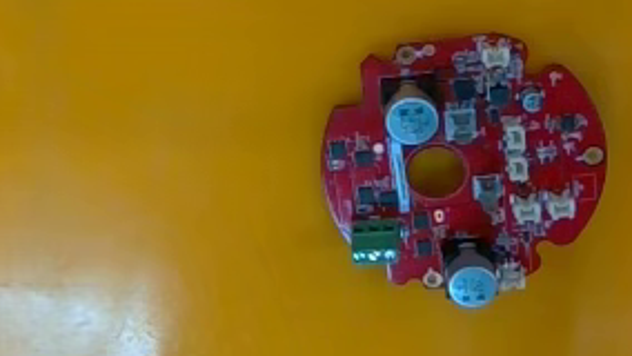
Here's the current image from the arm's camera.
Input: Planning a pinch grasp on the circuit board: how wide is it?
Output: 8.6 centimetres
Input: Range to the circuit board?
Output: 28.9 centimetres
